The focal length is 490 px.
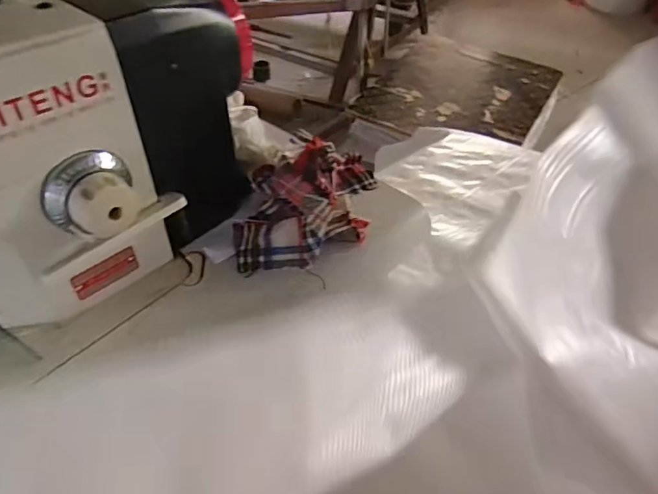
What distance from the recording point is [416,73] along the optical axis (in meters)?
1.71

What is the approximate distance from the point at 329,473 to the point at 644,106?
0.45 metres

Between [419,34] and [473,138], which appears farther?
[419,34]

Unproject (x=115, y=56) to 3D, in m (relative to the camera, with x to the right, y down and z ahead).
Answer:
(-0.142, -0.126, 0.321)

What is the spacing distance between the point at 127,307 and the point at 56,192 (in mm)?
127

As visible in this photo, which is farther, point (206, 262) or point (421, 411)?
point (206, 262)

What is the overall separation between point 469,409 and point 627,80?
1.076 feet

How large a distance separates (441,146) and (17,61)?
827 millimetres

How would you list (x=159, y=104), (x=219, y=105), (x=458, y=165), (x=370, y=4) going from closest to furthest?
(x=159, y=104) → (x=219, y=105) → (x=458, y=165) → (x=370, y=4)

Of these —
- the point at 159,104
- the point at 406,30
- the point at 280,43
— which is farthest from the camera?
the point at 406,30

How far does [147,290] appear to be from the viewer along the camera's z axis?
0.43 metres

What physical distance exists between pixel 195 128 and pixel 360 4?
4.635 feet

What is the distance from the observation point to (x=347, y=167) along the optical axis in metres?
0.54

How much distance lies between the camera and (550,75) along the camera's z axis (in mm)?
1709

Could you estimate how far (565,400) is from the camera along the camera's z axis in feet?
0.86

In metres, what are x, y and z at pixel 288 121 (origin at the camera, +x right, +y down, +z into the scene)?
(-0.164, -0.506, 1.985)

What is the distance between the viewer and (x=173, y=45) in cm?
34.9

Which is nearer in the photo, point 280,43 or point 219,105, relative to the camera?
point 219,105

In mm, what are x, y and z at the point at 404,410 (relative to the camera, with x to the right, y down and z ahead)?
(33, 73, 221)

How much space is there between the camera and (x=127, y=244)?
409 mm

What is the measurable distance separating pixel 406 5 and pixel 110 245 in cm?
232.0

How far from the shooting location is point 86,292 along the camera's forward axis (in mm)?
402

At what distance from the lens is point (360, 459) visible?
0.19 m
